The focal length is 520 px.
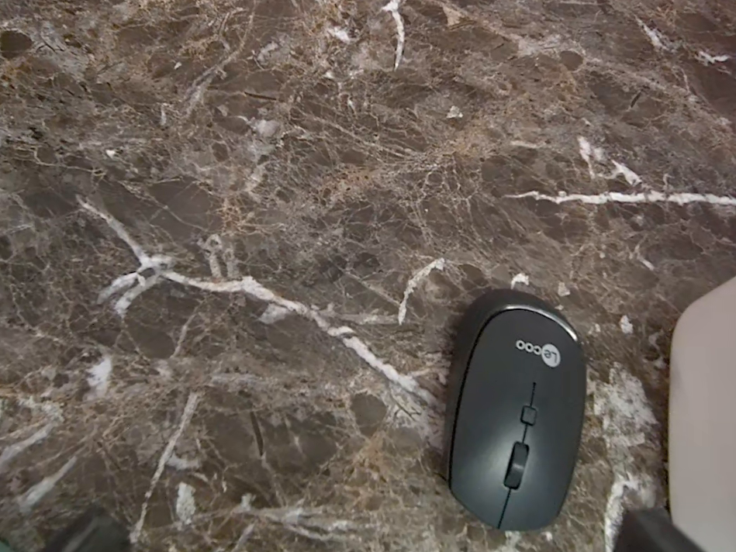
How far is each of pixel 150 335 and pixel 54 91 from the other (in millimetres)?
132

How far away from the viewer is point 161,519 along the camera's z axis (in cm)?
20.7

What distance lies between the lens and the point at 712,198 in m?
0.320

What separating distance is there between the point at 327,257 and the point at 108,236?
101mm

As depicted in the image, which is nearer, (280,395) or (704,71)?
(280,395)

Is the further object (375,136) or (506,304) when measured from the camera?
(375,136)

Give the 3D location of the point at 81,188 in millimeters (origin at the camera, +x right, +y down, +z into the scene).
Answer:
(-136, -40, 245)

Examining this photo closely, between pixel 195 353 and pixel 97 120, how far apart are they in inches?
4.87

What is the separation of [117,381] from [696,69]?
16.03 inches

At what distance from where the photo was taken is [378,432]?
233 millimetres

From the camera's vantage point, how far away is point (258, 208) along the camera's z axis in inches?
10.18

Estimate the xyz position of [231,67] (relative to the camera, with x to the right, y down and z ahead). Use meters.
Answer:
(-0.077, -0.110, 0.285)

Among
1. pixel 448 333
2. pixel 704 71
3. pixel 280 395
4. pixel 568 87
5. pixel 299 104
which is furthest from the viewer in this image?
pixel 704 71

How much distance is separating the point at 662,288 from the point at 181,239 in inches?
10.09

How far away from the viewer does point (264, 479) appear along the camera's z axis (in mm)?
218

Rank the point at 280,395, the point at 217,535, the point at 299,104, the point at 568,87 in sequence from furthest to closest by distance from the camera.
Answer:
the point at 568,87, the point at 299,104, the point at 280,395, the point at 217,535

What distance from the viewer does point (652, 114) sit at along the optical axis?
33.6 cm

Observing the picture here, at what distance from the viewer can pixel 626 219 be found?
30.1cm

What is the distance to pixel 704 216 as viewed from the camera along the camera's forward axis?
31.4 cm

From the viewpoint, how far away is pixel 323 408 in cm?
23.2

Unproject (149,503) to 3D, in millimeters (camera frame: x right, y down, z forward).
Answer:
(-85, 81, 208)

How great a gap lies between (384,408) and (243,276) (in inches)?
3.39

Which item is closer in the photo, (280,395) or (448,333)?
(280,395)
